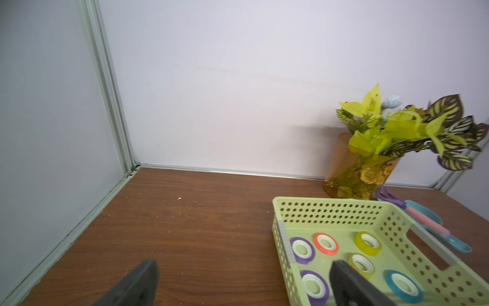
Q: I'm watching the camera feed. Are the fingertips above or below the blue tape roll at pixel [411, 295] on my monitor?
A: Above.
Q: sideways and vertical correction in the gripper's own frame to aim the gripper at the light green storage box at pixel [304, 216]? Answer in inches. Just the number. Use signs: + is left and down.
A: -5.5, 7.6
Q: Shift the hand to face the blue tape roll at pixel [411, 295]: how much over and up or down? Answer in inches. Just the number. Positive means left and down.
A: -11.5, 9.5
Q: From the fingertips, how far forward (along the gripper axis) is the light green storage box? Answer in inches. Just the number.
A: 9.5
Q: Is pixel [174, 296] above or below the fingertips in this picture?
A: Below.
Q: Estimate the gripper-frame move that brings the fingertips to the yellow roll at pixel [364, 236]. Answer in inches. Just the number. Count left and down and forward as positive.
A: -10.9, 9.2, 8.7
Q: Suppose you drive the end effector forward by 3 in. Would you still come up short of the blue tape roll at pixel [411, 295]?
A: Yes.
